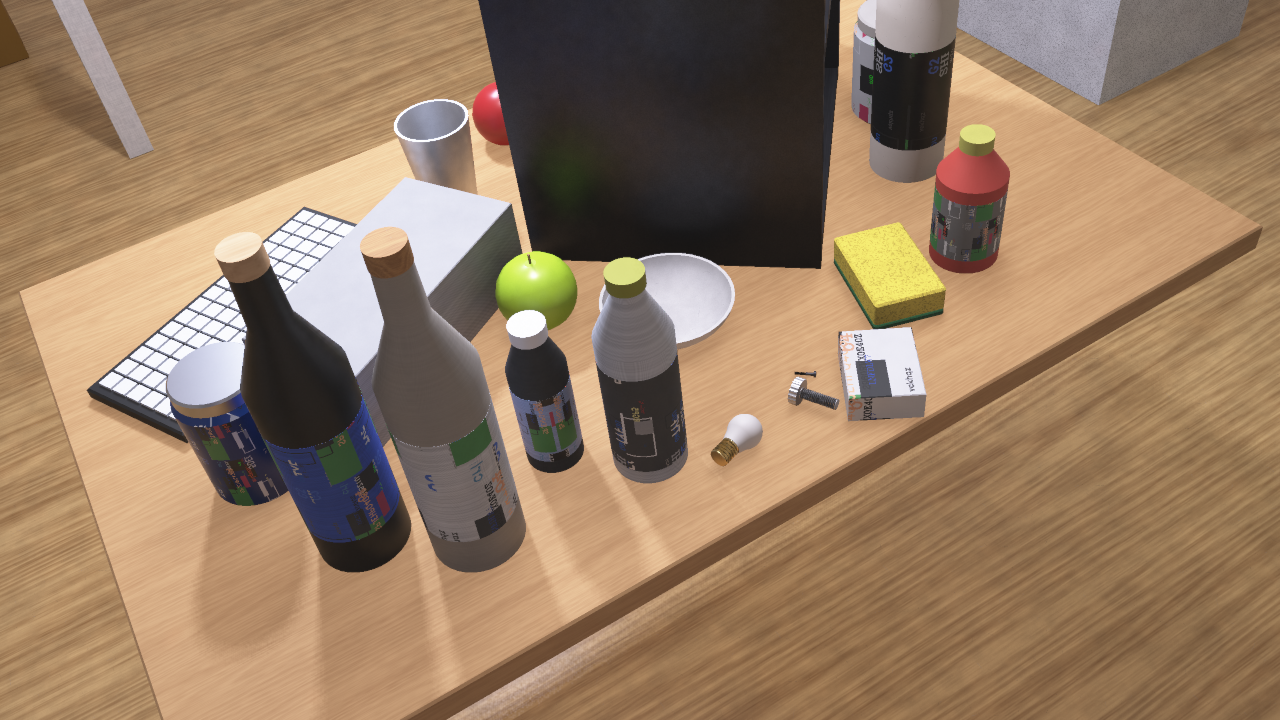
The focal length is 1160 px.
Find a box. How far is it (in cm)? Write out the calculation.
Location: (881, 374)
Edges: (841, 376), (920, 371)
Size in the image = √((920 - 841)² + (376 - 371)²) = 79 px
Physical size ≈ 6.5 cm
Depth = focal length × physical size / size in the image = 1160 × 6.5 / 79 = 95.4 cm
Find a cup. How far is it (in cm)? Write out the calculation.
Location: (440, 153)
Edges: (404, 153), (471, 145)
Size in the image = √((471 - 404)² + (153 - 145)²) = 67 px
Physical size ≈ 6.7 cm
Depth = focal length × physical size / size in the image = 1160 × 6.7 / 67 = 116.0 cm
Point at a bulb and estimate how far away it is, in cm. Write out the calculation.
Location: (738, 438)
Edges: (715, 461), (757, 419)
Size in the image = √((757 - 715)² + (461 - 419)²) = 59 px
Physical size ≈ 4.9 cm
Depth = focal length × physical size / size in the image = 1160 × 4.9 / 59 = 96.3 cm
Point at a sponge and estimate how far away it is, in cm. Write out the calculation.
Location: (888, 276)
Edges: (854, 296), (922, 256)
Size in the image = √((922 - 854)² + (296 - 256)²) = 79 px
Physical size ≈ 7.4 cm
Depth = focal length × physical size / size in the image = 1160 × 7.4 / 79 = 108.7 cm
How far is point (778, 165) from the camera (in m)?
1.04
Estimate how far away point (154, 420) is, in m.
1.04
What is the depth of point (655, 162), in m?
1.06
